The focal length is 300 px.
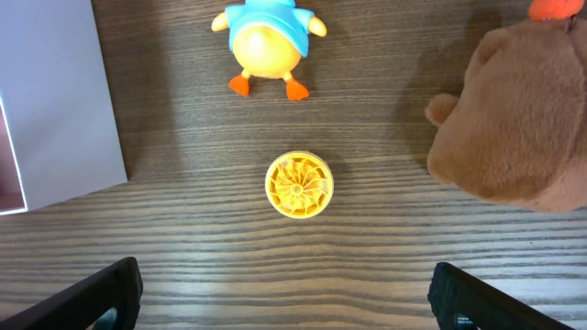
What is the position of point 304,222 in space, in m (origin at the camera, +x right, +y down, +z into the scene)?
(0.011, 0.049, 0.250)

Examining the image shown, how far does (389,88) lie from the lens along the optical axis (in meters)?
0.23

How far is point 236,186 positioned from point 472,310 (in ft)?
0.66

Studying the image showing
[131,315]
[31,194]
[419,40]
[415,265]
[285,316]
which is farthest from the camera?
[285,316]

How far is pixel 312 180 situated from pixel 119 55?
0.20 metres

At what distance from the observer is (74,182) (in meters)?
0.21

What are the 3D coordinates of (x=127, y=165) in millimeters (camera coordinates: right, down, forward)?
(-145, 1, 263)

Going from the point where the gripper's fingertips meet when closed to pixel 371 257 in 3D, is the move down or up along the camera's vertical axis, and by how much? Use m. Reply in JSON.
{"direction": "down", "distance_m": 0.042}

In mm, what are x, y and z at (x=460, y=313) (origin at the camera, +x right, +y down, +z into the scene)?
(46, 40, 79)

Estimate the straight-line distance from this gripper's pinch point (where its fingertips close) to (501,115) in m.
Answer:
0.14

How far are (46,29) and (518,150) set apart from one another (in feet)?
1.02

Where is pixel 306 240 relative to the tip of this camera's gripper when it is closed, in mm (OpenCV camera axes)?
(14, 30, 157)

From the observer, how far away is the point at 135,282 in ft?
0.30

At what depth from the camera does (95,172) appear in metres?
0.23

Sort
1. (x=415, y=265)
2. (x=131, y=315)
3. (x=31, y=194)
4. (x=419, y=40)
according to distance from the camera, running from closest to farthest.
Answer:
1. (x=131, y=315)
2. (x=31, y=194)
3. (x=419, y=40)
4. (x=415, y=265)

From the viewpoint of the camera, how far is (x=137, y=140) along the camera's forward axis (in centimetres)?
25.9

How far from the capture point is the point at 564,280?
0.751 feet

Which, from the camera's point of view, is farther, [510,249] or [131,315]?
[510,249]

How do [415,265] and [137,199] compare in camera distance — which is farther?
[137,199]

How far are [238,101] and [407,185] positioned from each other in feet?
0.50

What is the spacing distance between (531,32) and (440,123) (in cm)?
7.1

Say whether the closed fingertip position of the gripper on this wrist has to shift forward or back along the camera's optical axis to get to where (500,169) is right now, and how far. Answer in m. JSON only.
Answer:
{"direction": "forward", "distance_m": 0.064}

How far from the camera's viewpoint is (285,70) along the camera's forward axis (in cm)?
20.5

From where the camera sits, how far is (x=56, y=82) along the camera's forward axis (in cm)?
21.0

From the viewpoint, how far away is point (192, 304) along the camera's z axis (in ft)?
0.90
